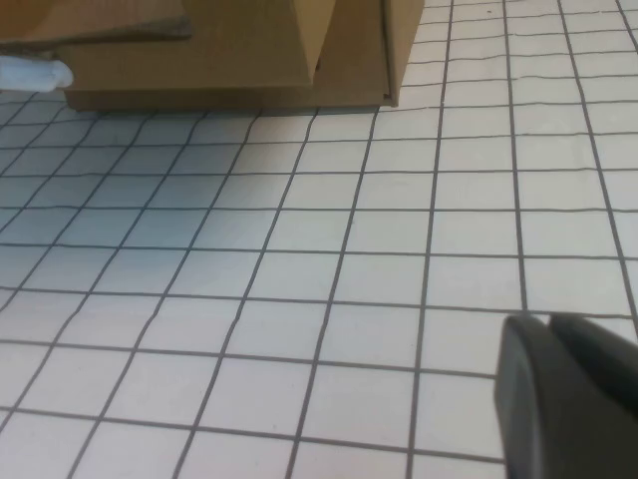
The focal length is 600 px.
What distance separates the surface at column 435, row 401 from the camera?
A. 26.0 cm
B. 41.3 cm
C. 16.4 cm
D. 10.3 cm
A.
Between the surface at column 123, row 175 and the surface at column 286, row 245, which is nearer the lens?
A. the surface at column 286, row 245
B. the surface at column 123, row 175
A.
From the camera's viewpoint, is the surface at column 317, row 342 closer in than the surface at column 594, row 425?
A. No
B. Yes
A.
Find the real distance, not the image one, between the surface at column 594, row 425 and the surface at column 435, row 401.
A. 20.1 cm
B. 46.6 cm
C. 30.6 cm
A.
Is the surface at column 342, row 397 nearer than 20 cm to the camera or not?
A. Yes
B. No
B.
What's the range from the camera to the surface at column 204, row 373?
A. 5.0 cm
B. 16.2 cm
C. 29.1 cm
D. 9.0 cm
C.
